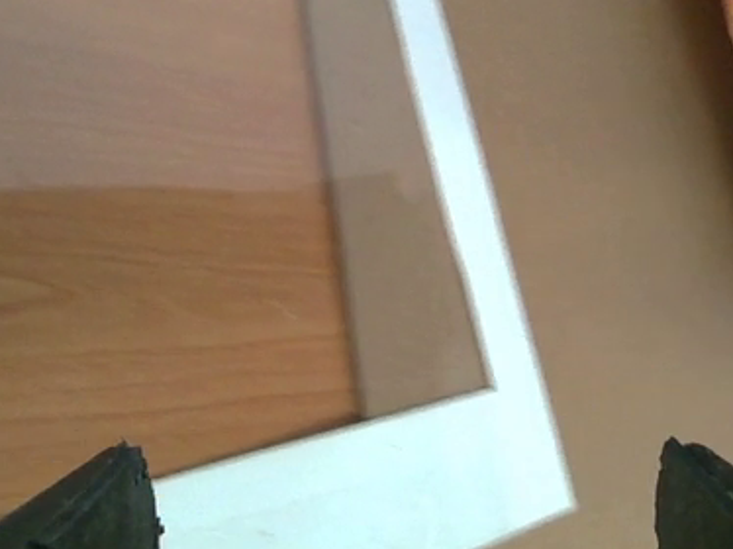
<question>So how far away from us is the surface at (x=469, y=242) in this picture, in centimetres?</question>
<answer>29.9 centimetres</answer>
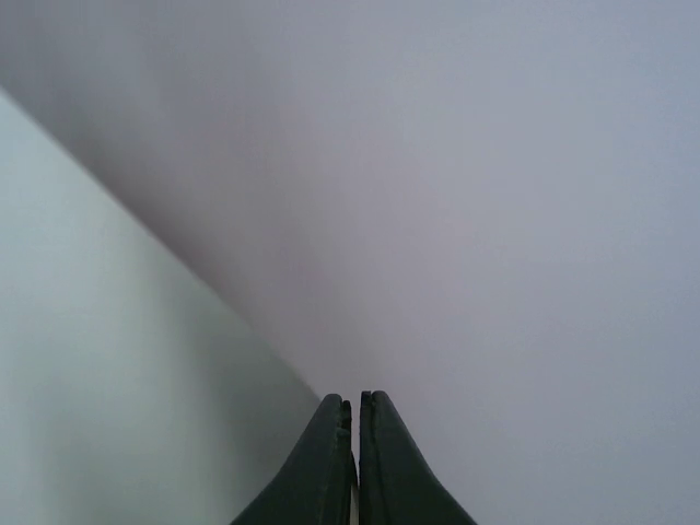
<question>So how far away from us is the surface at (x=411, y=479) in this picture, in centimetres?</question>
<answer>5.8 centimetres</answer>
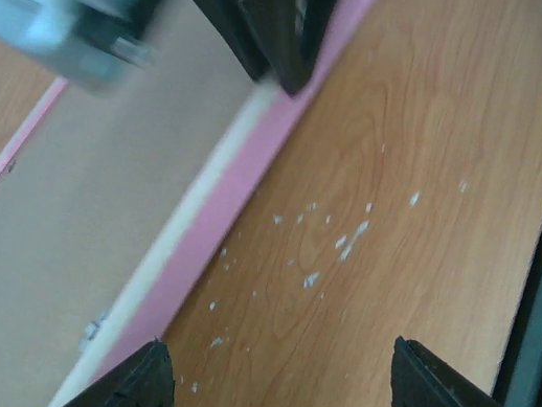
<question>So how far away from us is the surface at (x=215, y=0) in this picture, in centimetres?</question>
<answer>14.9 centimetres</answer>
